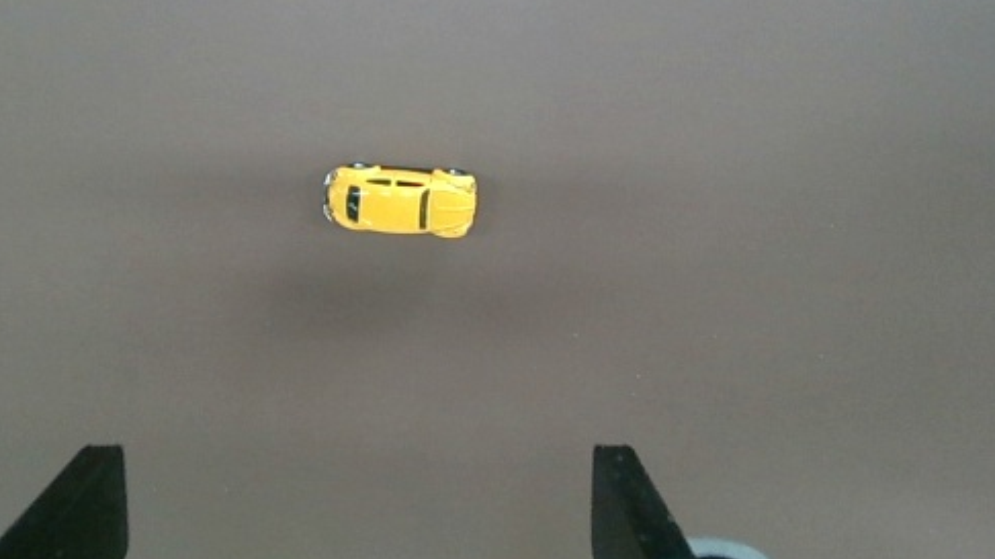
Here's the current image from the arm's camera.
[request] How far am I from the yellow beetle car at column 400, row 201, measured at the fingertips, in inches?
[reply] 15.4in.
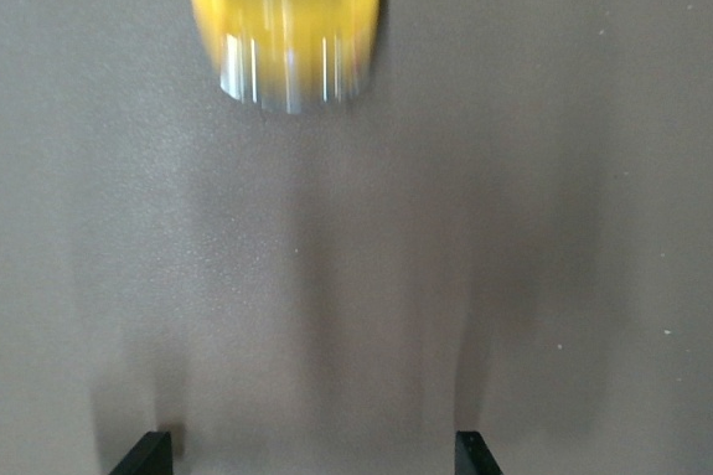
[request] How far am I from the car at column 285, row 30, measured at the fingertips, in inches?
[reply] 5.1in.
